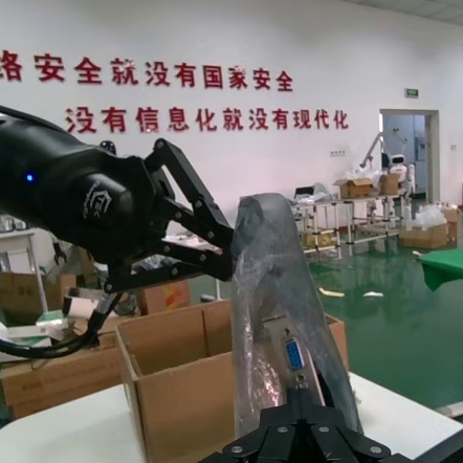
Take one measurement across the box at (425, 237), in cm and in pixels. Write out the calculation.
True size ≈ 55.1 cm
Edge pixels: (399, 241), (446, 235)
Apparent size = √((446 − 399)² + (241 − 235)²) = 47 px
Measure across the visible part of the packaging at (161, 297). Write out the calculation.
True size ≈ 26.3 cm
Edge pixels: (137, 303), (189, 292)
Apparent size = √((189 − 137)² + (303 − 292)²) = 53 px
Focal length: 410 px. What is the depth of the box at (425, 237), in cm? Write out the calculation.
Depth = focal length × true size ÷ apparent size = 410 × 55.1 ÷ 47 = 480.7 cm
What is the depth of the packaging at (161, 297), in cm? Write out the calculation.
Depth = focal length × true size ÷ apparent size = 410 × 26.3 ÷ 53 = 203.5 cm
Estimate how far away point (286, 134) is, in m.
5.89
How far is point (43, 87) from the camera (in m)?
4.41
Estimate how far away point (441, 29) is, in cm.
704.4
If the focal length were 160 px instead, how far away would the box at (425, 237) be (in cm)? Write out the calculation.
Depth = focal length × true size ÷ apparent size = 160 × 55.1 ÷ 47 = 187.6 cm
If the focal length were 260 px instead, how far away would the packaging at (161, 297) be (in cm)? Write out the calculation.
Depth = focal length × true size ÷ apparent size = 260 × 26.3 ÷ 53 = 129.0 cm
